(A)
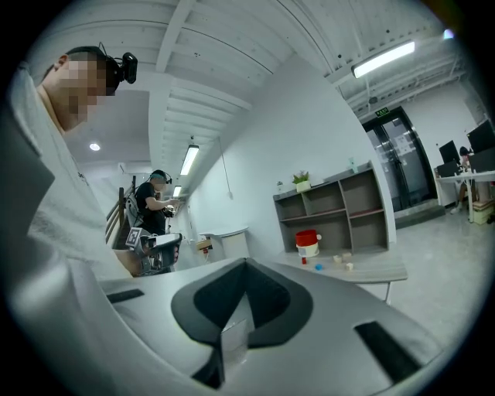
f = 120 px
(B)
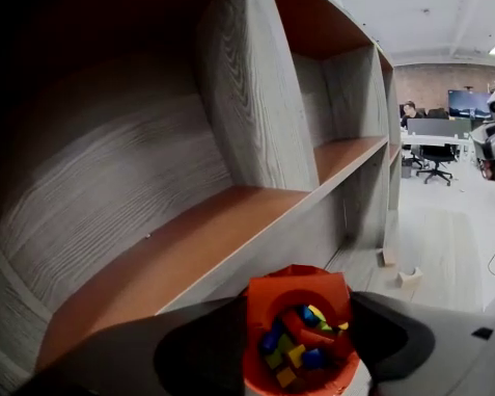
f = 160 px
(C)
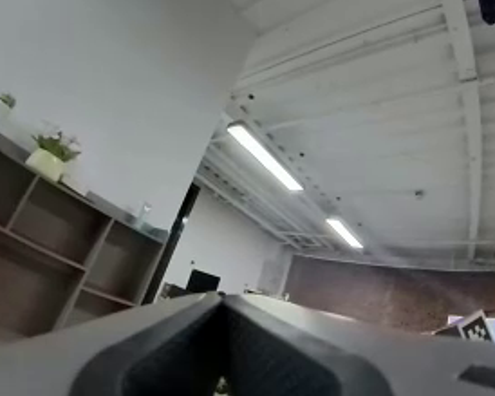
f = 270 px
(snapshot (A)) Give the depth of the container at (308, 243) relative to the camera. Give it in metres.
approx. 0.86 metres
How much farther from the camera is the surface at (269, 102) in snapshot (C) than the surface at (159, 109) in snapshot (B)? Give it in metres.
2.33 metres
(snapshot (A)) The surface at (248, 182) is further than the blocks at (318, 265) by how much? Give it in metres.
approx. 1.07 metres
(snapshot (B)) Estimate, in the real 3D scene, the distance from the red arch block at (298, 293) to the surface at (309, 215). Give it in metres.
approx. 0.27 metres
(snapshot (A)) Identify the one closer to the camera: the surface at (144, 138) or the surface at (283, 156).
the surface at (283, 156)
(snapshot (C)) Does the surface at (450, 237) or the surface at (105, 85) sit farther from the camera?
the surface at (450, 237)
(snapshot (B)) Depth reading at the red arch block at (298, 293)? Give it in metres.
approx. 0.08 metres
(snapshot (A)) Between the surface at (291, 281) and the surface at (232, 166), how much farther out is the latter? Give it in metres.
approx. 1.93 metres
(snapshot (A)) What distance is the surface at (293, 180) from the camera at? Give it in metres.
approx. 1.03 metres
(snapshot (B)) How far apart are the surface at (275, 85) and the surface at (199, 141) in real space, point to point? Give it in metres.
approx. 0.13 metres
